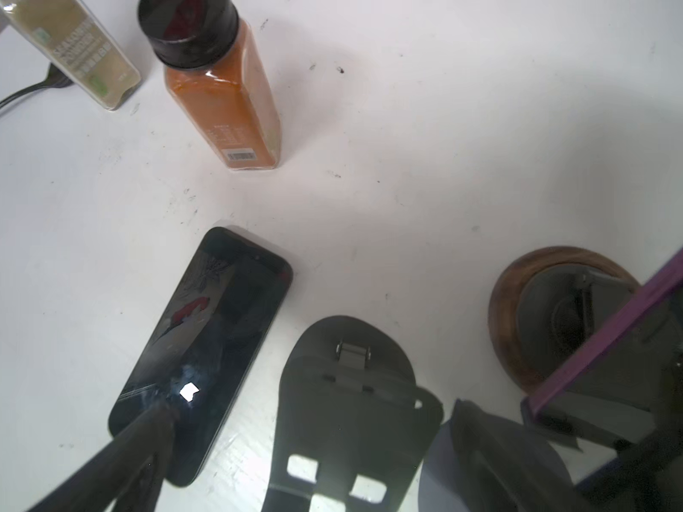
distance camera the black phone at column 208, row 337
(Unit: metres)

~0.185 metres

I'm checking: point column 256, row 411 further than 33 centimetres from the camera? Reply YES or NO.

NO

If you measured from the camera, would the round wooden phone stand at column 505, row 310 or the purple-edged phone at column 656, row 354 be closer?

The purple-edged phone

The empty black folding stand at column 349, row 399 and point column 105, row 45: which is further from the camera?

Point column 105, row 45

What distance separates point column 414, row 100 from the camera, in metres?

~0.227 metres

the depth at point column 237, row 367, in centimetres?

~18.2 centimetres

